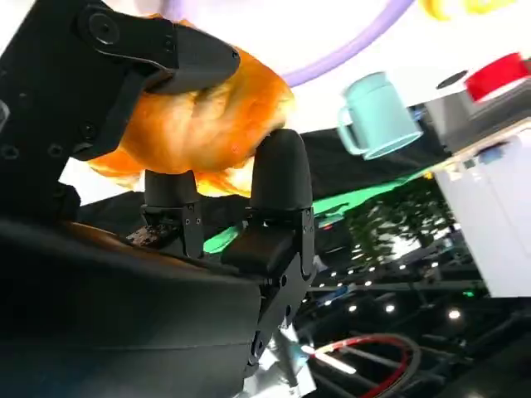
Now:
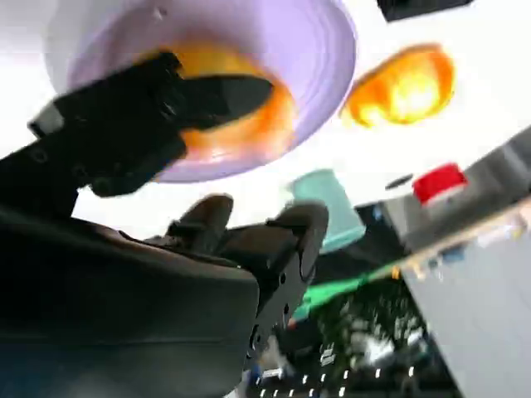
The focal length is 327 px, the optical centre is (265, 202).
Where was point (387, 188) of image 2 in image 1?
[438, 88]
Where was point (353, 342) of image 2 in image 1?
[381, 241]
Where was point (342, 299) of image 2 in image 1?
[372, 204]
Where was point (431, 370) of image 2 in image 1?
[455, 262]
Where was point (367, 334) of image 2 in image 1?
[396, 234]
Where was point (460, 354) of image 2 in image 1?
[487, 249]
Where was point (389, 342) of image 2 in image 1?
[416, 240]
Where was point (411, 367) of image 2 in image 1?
[436, 261]
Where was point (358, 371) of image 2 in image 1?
[384, 266]
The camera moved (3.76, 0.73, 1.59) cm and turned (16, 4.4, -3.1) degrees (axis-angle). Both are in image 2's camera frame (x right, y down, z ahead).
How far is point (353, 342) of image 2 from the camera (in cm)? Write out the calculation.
Match in image 1: (381, 241)
Lens distortion: small
Corrected for the turn = (381, 241) rotated by (-16, -4.4, 3.1) degrees = (356, 343)
Parallax in x = 356 - 353 = 3 px, too small to triangulate
Depth ≈ 404.0 cm
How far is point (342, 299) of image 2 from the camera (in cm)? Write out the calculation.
Match in image 1: (372, 204)
Lens distortion: small
Corrected for the turn = (372, 204) rotated by (-16, -4.4, 3.1) degrees = (346, 302)
Parallax in x = 346 - 342 = 4 px, too small to triangulate
Depth ≈ 425.0 cm
